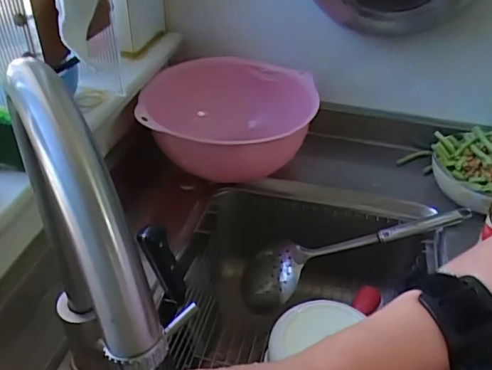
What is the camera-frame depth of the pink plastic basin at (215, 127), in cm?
70.0
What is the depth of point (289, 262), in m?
0.640
